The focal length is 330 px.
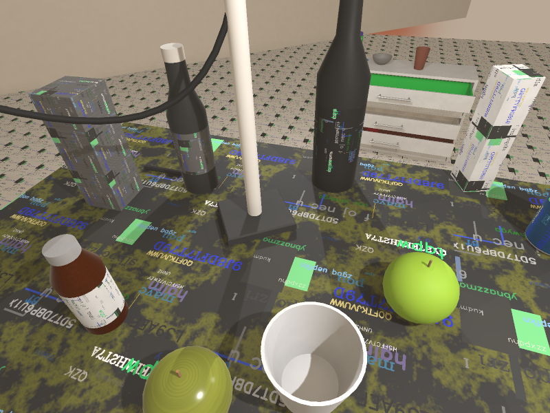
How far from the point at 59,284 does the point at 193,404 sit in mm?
177

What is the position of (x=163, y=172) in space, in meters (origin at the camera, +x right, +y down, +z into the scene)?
(-0.211, -0.064, 0.623)

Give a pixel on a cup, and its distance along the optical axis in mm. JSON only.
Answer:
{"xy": [313, 356], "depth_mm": 351}

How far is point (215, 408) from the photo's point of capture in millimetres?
272

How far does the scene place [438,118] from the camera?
2014 millimetres

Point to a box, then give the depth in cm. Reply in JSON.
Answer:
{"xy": [495, 124], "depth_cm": 47.2}

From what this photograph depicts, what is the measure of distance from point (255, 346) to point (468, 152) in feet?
1.467

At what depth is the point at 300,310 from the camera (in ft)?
1.043

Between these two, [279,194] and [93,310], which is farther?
[279,194]

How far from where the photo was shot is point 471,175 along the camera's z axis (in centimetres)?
53.0

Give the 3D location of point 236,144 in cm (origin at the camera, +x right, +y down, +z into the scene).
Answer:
(-8.2, -13.1, 69.5)

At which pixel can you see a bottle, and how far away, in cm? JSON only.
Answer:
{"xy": [84, 285], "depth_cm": 32.9}

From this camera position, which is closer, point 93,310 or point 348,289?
point 93,310

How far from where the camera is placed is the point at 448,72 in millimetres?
1800

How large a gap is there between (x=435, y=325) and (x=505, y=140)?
304mm

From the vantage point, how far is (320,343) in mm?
340

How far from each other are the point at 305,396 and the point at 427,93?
66.95 inches

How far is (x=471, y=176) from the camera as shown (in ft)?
1.744

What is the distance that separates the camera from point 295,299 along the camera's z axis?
408 mm

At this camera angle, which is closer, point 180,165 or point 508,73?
point 508,73
